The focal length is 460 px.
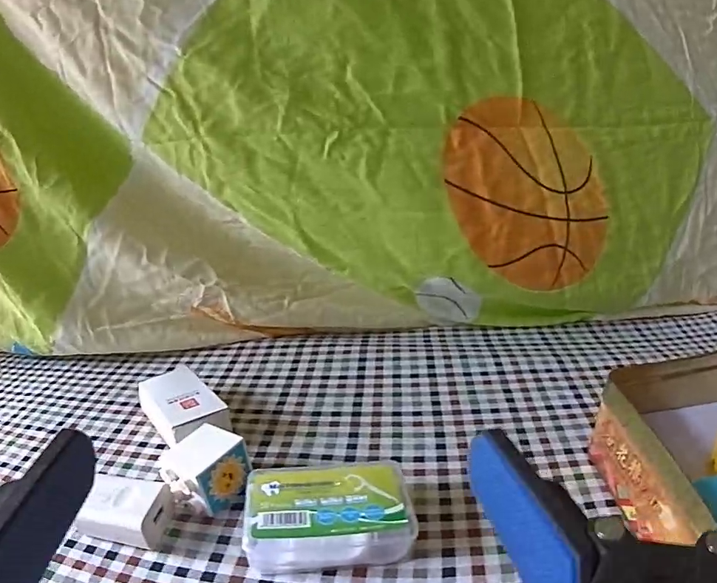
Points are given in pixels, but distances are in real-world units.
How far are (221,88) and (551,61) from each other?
26.1 centimetres

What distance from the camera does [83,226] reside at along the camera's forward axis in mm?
341

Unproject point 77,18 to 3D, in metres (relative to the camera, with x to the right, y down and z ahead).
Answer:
(-0.216, -0.230, 0.267)

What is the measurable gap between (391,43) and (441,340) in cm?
25.2

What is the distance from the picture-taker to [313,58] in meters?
0.302

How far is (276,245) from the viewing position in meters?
0.369

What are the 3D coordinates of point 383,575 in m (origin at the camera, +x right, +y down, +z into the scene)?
(0.016, 0.128, 0.177)

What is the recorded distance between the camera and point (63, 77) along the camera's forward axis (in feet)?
0.979

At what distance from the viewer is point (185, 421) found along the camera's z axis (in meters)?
0.254

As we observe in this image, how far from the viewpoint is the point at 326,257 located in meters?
0.372

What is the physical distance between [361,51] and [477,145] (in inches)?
4.40

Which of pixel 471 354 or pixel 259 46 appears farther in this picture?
pixel 471 354

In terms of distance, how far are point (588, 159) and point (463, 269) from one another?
0.479 ft

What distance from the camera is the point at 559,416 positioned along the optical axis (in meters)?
0.285

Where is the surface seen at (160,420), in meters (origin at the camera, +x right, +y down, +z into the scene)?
(-0.126, 0.084, 0.265)

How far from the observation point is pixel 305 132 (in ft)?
1.053

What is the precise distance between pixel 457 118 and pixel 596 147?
12.7 cm

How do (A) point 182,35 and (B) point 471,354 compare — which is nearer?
(A) point 182,35

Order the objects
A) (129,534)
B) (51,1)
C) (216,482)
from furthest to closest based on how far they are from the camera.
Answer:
(51,1) > (216,482) > (129,534)

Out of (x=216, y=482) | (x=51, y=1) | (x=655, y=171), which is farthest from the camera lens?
(x=655, y=171)

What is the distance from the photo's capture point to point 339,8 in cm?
28.8

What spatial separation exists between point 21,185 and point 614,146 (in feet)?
1.721

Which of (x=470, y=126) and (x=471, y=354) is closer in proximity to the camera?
(x=470, y=126)
